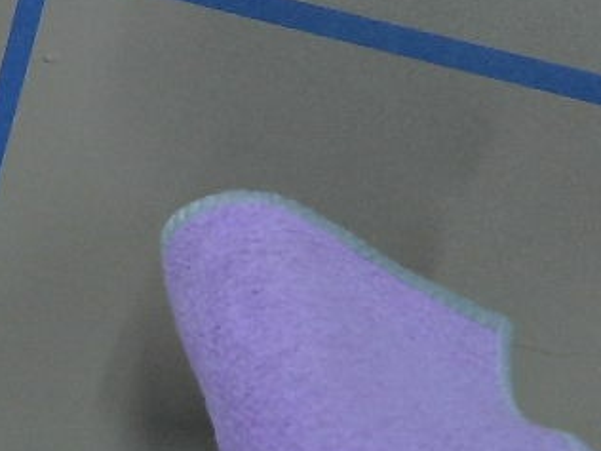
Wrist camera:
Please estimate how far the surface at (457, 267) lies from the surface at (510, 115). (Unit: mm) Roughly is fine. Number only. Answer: 57
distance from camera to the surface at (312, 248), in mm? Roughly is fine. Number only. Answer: 252
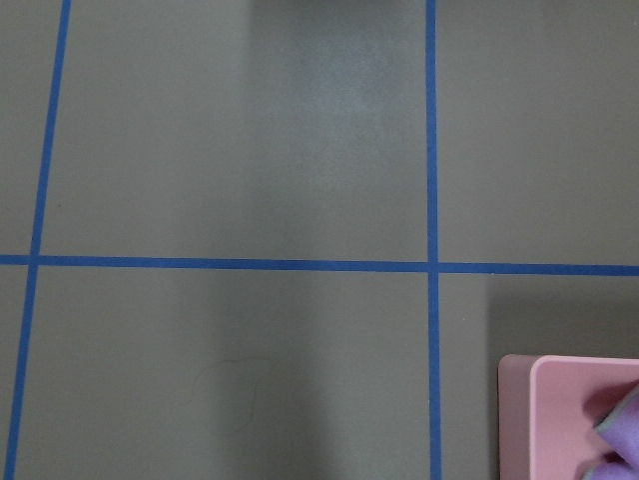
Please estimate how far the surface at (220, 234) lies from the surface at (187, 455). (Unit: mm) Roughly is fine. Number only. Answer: 212
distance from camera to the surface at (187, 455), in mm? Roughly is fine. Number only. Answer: 435
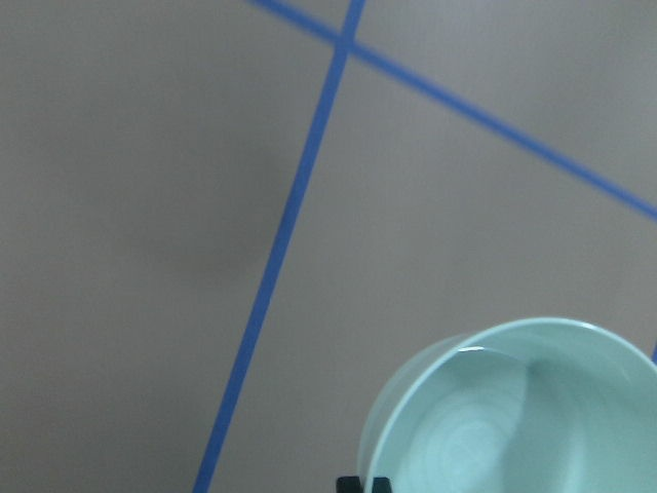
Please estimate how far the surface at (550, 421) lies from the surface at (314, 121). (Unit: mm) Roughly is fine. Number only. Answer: 218
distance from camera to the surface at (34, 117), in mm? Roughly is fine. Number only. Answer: 257
